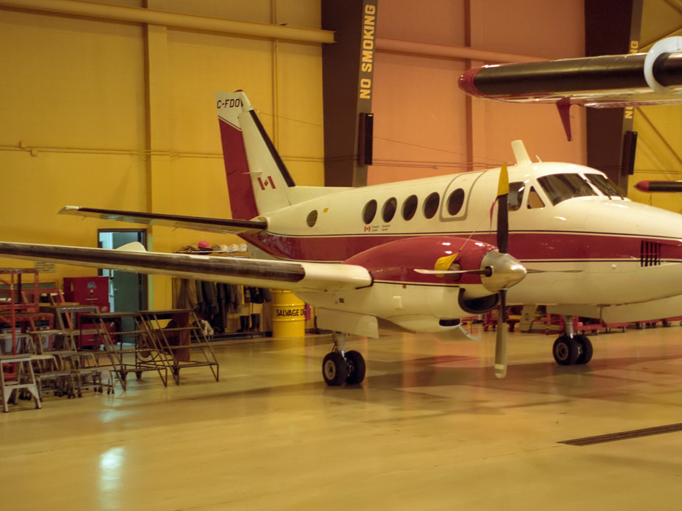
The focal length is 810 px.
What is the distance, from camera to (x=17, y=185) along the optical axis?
16265mm

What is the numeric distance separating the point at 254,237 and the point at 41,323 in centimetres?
467

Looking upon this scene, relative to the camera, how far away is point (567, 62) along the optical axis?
4506 mm

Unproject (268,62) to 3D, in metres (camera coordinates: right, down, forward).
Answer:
(-1.71, -4.55, 19.03)

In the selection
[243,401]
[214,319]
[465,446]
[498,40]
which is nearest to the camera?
[465,446]

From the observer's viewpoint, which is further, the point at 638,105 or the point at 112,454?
the point at 112,454

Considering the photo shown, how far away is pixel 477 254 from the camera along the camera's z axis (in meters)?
8.66

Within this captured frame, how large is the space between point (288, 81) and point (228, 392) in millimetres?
10461

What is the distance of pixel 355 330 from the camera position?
10.1 metres

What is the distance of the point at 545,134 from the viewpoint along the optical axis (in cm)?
2302

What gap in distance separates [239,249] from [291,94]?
14.4 ft

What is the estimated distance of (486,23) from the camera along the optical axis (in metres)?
22.0

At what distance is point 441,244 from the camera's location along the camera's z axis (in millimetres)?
9094

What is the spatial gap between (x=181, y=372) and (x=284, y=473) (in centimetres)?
730

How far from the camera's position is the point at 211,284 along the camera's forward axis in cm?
1736

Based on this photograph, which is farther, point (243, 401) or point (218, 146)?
point (218, 146)

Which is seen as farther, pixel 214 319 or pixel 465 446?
pixel 214 319

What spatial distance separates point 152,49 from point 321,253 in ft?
24.8

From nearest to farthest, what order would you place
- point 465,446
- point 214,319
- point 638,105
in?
point 638,105 < point 465,446 < point 214,319

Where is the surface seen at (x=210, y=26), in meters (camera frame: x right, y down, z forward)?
(-2.89, -5.08, 17.96)

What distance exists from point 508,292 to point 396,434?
11.4 ft

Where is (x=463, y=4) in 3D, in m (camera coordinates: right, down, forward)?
(3.31, -6.80, 21.57)

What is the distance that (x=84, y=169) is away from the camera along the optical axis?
16.9 meters
